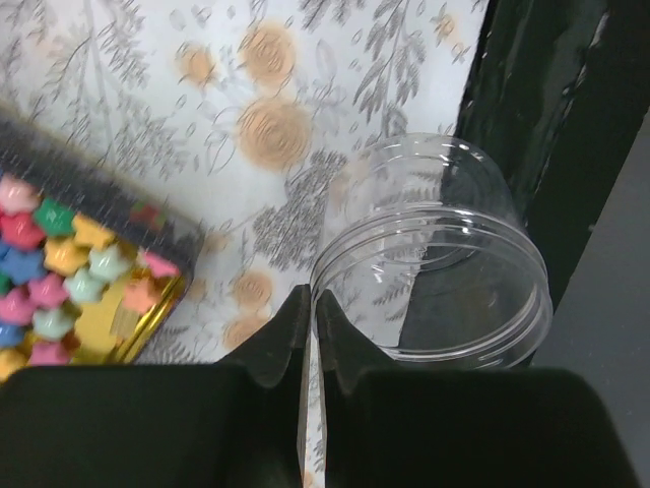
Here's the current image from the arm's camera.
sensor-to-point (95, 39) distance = 19.9 cm
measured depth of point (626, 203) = 27.8 cm
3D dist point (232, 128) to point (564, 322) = 29.6 cm
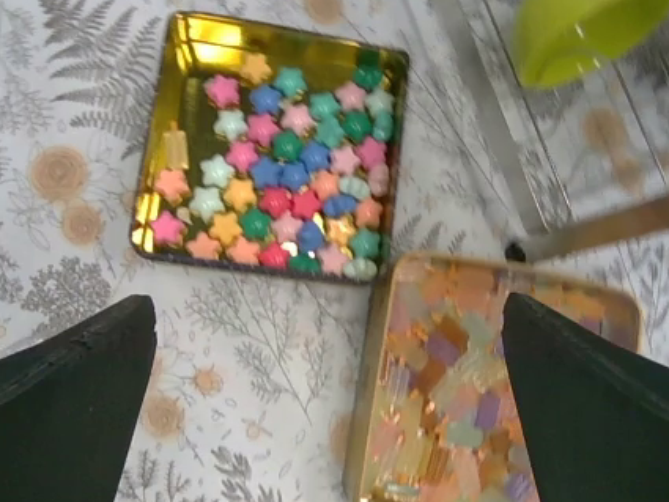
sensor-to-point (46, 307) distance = 43.0 cm
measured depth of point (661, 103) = 51.3 cm
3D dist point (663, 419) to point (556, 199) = 43.6 cm
